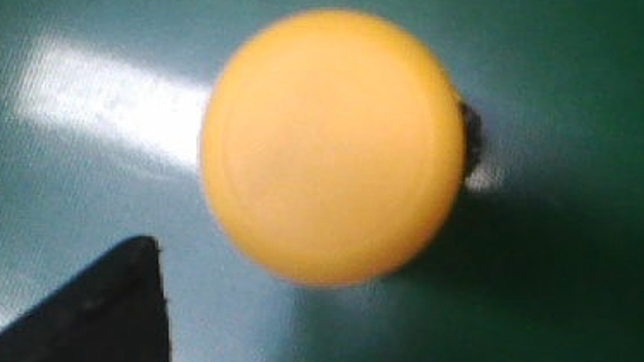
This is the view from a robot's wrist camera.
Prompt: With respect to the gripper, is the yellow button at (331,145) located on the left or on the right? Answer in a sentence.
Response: The lateral correction needed for the yellow button at (331,145) is to the left.

